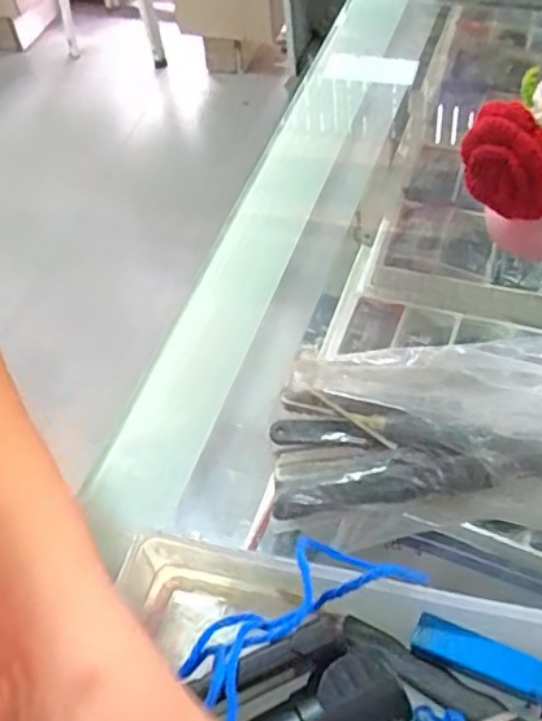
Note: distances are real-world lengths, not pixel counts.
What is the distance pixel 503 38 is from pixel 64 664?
36.80 inches

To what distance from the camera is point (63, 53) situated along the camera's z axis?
2240mm

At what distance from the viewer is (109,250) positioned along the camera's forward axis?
7.776 ft

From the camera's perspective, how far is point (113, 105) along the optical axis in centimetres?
225.6

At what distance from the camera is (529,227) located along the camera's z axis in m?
0.38

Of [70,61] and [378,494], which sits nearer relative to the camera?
[378,494]

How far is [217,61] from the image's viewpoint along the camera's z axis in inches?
83.05

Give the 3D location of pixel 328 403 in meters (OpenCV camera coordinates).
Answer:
(0.025, 0.019, 0.319)

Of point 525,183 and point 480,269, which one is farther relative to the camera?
point 480,269

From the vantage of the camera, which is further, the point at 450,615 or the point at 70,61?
the point at 70,61

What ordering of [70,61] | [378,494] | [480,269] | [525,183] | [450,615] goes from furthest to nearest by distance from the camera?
[70,61] → [480,269] → [525,183] → [378,494] → [450,615]

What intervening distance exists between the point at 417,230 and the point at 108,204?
1823 mm

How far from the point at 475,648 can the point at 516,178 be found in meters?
0.21

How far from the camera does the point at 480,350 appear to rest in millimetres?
315

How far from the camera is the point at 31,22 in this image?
221.6cm

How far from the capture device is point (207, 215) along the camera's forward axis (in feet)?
7.37

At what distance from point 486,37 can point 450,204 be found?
1.258 feet

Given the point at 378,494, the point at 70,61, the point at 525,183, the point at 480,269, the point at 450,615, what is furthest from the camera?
the point at 70,61

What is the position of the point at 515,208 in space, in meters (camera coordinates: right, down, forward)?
(0.119, -0.073, 0.363)

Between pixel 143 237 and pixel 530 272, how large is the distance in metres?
1.80

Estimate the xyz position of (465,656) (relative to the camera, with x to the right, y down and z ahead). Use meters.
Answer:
(0.072, 0.109, 0.261)

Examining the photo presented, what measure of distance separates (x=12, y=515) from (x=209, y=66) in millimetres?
2122

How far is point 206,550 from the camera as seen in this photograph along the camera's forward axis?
0.29 m
